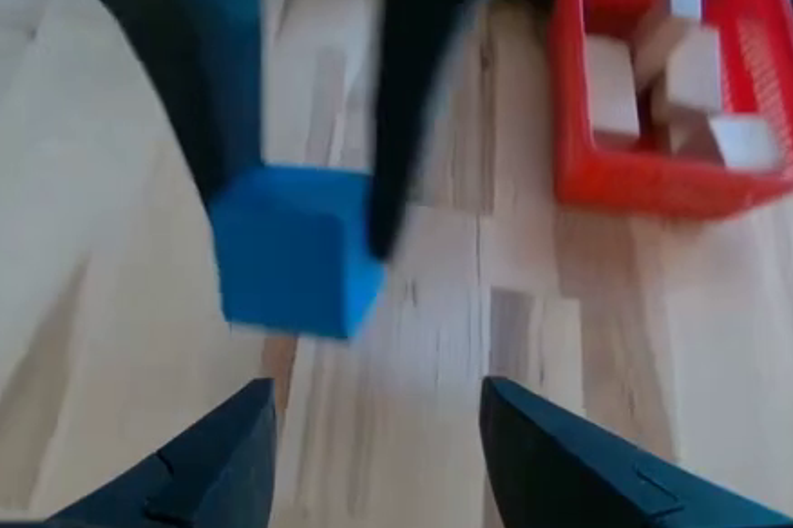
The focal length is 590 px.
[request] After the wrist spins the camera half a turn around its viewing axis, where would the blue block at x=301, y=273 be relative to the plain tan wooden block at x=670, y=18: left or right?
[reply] right
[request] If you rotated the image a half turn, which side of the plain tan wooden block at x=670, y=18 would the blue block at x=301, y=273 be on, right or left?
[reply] right
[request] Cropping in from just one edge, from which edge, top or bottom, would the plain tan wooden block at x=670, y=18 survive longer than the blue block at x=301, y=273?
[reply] bottom
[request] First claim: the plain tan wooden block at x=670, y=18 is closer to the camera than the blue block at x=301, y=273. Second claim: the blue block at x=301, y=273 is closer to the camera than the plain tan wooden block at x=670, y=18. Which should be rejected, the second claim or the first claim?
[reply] the first claim
